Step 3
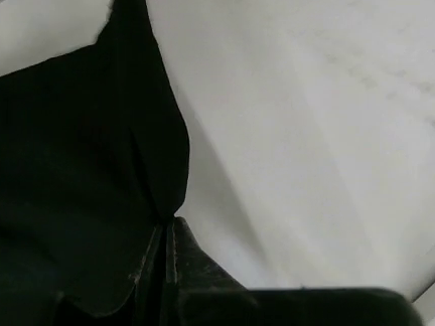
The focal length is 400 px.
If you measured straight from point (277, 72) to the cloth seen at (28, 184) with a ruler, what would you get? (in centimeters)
15.7 cm
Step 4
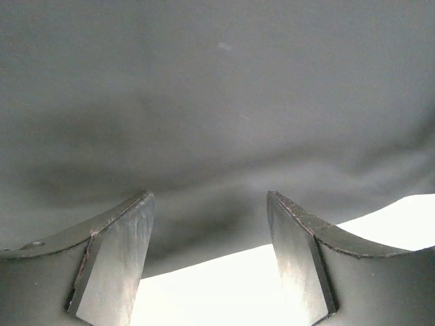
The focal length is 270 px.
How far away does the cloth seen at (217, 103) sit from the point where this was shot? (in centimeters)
16.6 cm
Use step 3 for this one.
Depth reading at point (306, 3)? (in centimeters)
24.0 cm
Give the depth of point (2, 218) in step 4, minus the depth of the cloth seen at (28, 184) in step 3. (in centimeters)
-4.7 cm
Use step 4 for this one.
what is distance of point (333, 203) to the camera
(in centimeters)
23.1 cm
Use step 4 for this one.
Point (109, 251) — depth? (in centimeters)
8.9 cm
